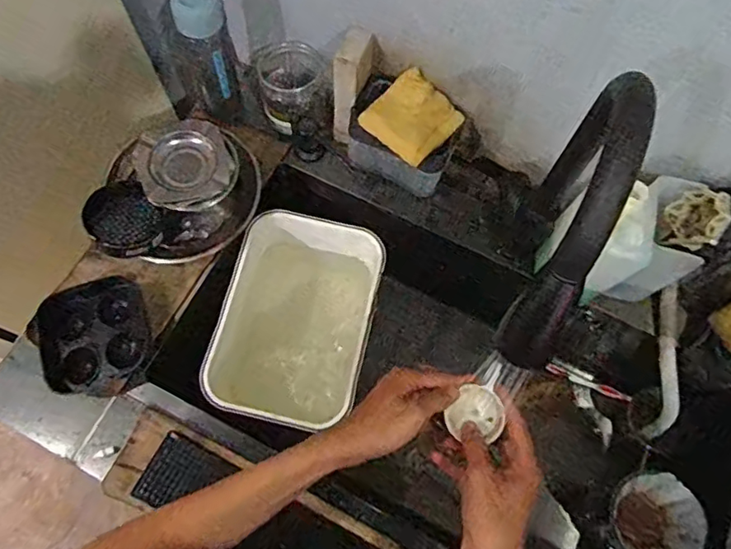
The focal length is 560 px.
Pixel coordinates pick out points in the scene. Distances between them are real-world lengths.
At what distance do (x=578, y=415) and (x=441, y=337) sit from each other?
0.267 m

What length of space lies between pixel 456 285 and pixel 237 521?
50.1 cm

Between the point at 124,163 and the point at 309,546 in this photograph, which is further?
the point at 124,163

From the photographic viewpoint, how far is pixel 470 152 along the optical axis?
0.773m

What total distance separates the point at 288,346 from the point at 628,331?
0.532 meters

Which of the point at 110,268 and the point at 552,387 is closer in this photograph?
the point at 110,268

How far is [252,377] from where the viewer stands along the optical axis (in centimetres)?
87.6

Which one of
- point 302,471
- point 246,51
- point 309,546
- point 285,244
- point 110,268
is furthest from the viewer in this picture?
point 285,244

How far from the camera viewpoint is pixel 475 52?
655 millimetres

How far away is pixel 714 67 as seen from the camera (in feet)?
1.753

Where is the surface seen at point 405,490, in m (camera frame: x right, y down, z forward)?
(0.047, 0.257, 0.682)

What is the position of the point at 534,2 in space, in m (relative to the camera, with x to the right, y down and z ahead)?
(0.171, -0.276, 0.566)

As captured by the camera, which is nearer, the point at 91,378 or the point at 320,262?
the point at 91,378

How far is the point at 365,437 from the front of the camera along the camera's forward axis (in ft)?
1.744

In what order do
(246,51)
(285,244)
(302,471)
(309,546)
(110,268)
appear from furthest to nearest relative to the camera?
(285,244), (246,51), (110,268), (309,546), (302,471)

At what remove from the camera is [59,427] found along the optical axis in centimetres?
68.3

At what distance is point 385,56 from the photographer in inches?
28.06

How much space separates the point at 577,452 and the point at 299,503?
0.505m

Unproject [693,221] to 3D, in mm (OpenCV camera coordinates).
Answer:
(367, -60, 641)

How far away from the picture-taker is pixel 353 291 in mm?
914

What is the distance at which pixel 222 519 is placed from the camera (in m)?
0.497

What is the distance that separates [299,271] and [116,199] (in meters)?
0.303

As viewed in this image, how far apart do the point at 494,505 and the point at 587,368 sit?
0.479 metres
